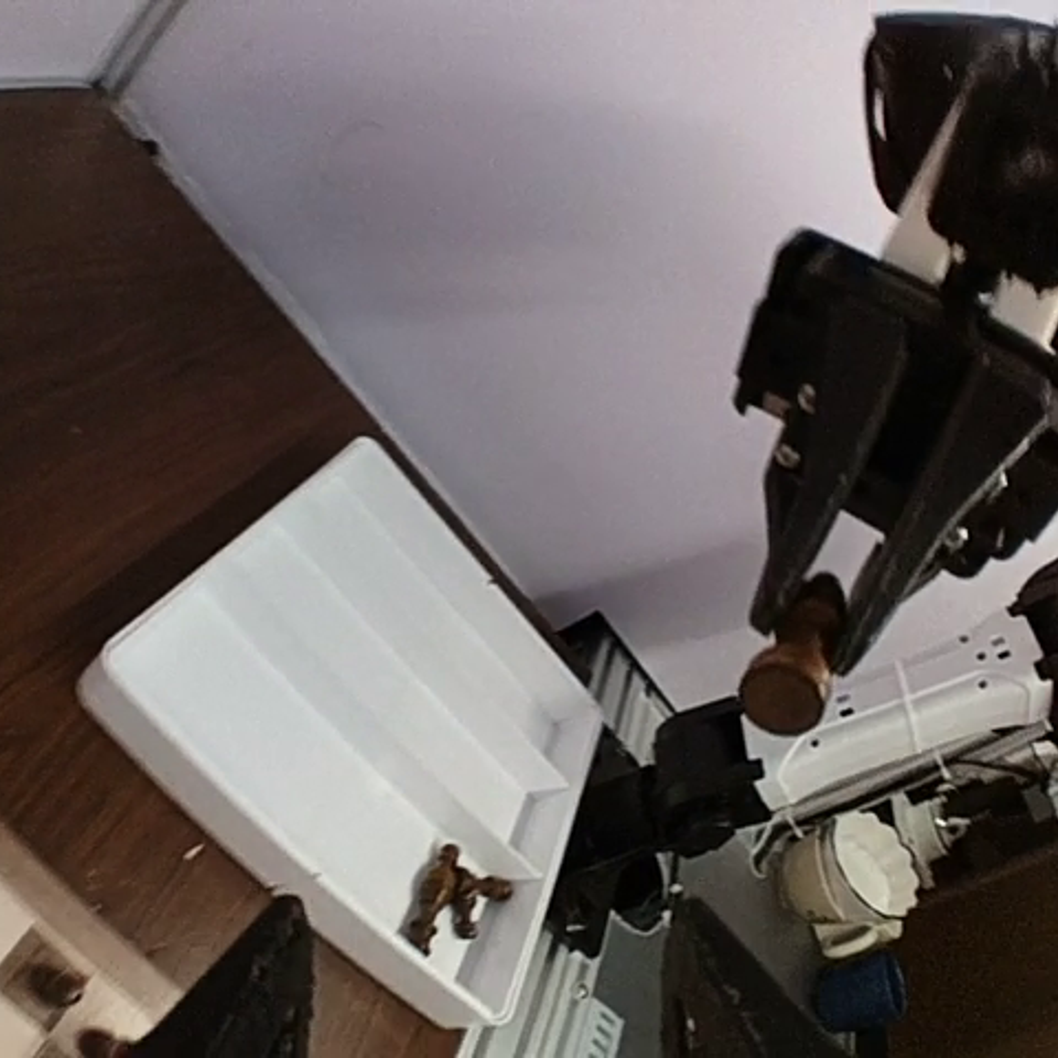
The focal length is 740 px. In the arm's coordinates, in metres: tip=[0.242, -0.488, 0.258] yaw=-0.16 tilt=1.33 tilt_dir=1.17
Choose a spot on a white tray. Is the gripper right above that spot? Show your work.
White tray: at (342, 699)
Spot straight below the gripper: (64, 1012)
Gap right in the image ≈ 0.103 m
Gap up in the image ≈ 0.200 m
Image right, in the arm's axes = (cos(yaw), sin(yaw)) = (cos(-0.16), sin(-0.16)) = (0.987, -0.159)
Image up, in the arm's axes = (-sin(yaw), cos(yaw)) = (0.159, 0.987)
Move = gap right · image right + gap up · image up = 0.103 · (0.987, -0.159) + 0.200 · (0.159, 0.987) = (0.133, 0.181) m
Goal = tip + move = (0.242, -0.488) + (0.133, 0.181) = (0.375, -0.307) m
Length of the move = √(0.133² + 0.181²) = 0.225 m
Lined up (within 0.02 m)? 0.225 ≥ 0.02, so no
